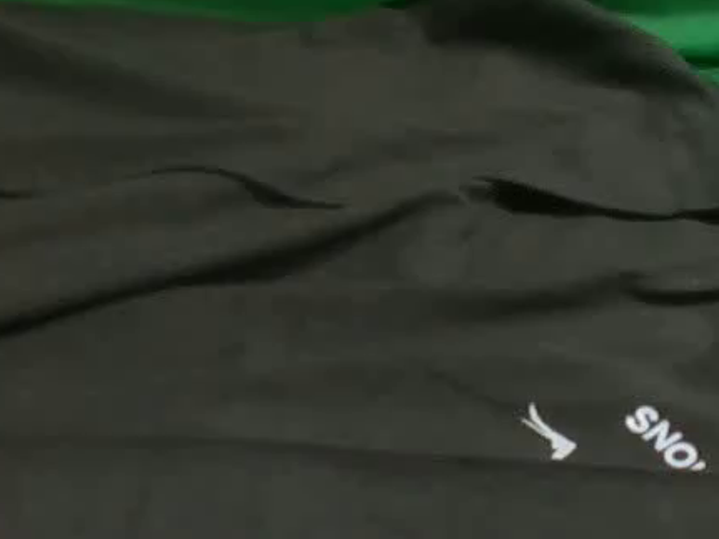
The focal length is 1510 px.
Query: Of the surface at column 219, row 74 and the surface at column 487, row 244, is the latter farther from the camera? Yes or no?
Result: No
